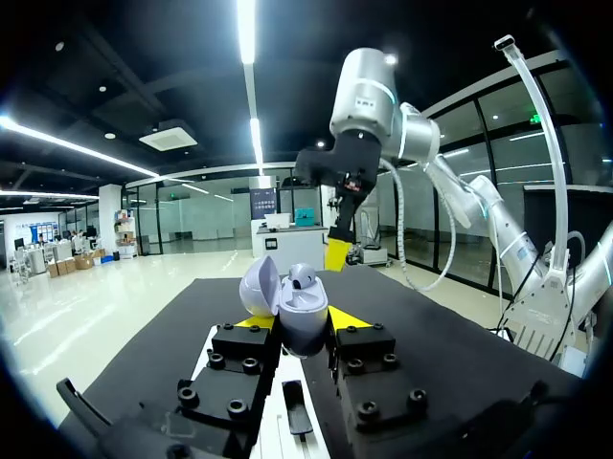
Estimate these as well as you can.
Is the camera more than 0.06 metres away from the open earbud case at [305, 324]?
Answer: yes
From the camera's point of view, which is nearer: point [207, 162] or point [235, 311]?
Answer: point [235, 311]
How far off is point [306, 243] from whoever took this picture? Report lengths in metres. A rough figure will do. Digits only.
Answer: 2.6
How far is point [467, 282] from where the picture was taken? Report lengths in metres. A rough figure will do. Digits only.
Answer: 1.8
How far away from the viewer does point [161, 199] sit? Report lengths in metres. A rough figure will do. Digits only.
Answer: 4.3
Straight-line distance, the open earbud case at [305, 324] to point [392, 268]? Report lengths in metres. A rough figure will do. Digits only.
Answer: 3.0
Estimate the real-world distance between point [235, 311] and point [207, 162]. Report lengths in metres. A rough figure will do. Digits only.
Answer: 4.9
